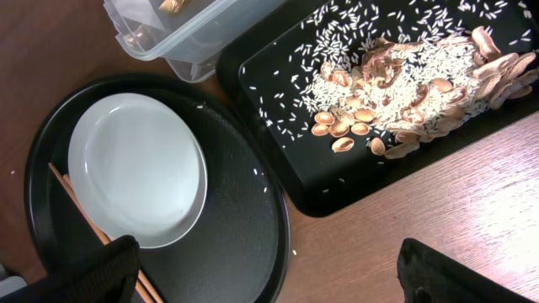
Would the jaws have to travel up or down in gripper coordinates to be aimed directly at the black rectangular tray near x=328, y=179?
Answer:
down
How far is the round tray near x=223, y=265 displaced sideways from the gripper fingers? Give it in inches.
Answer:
left by 2.2 inches
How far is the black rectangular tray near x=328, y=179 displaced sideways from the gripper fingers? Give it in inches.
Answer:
right by 2.6 inches
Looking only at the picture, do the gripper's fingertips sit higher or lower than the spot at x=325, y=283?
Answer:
higher
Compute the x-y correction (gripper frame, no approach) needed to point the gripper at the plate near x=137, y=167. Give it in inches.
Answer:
left by 6.4 inches, then down by 3.5 inches
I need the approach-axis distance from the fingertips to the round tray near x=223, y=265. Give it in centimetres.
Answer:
approximately 17.6 centimetres
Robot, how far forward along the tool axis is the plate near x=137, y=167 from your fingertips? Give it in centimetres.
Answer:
approximately 22.9 centimetres
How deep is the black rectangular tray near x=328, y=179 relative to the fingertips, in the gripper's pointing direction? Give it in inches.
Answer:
approximately 7.2 inches
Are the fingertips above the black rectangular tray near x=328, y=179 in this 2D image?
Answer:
no
